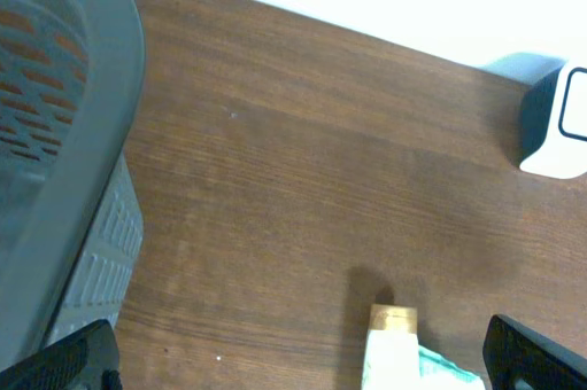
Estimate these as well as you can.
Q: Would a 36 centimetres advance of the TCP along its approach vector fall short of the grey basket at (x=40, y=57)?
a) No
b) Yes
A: a) No
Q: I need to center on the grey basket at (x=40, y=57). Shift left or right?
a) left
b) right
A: a) left
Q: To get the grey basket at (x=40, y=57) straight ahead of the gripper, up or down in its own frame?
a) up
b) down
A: a) up
